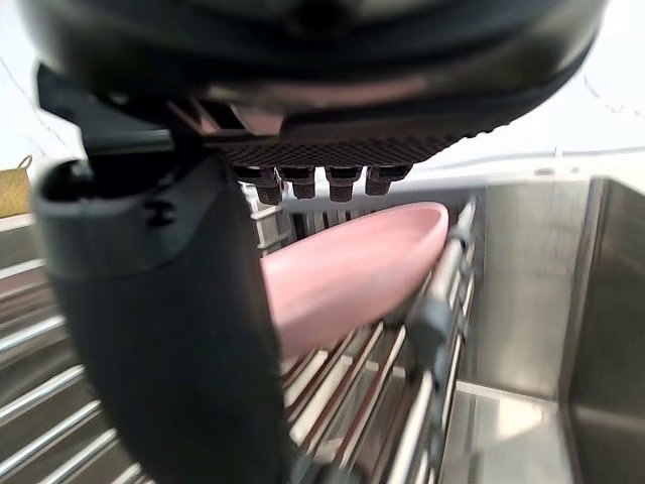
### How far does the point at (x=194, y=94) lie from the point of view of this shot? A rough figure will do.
about 0.05 m

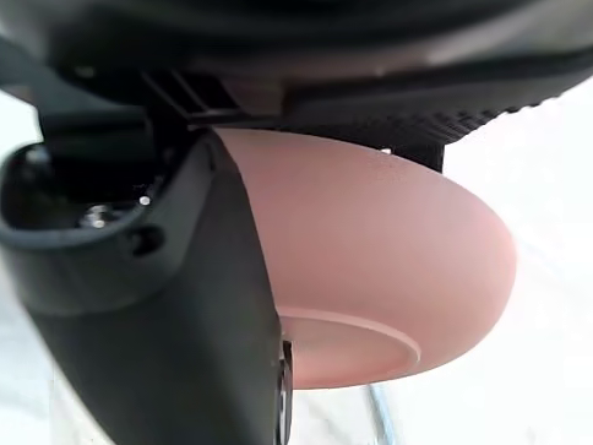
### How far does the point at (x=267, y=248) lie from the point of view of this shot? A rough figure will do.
about 0.09 m

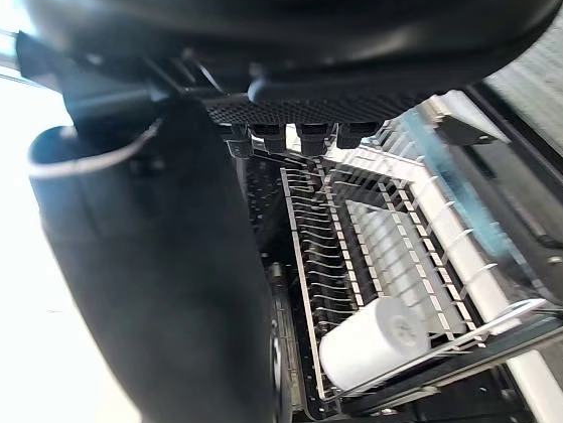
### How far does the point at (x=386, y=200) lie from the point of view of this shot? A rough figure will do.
about 0.73 m

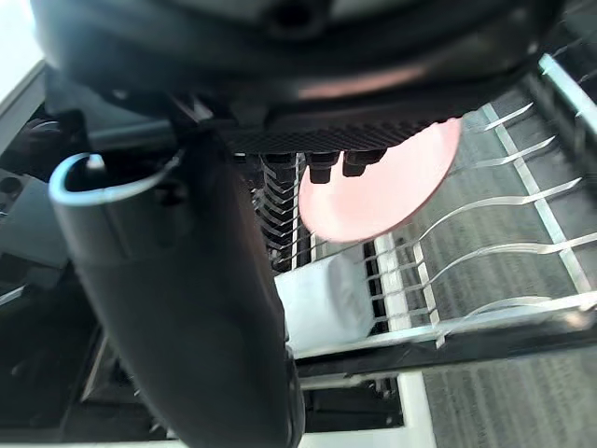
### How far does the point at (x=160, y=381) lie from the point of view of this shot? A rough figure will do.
about 0.06 m

